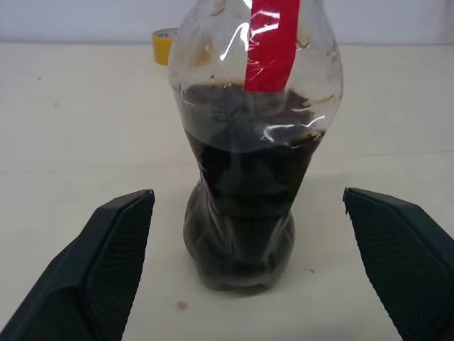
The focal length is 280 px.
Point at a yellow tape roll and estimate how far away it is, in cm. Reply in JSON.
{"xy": [163, 37], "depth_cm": 41.6}
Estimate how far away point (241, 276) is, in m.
0.125
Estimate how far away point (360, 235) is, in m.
0.092
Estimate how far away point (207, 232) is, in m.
0.126
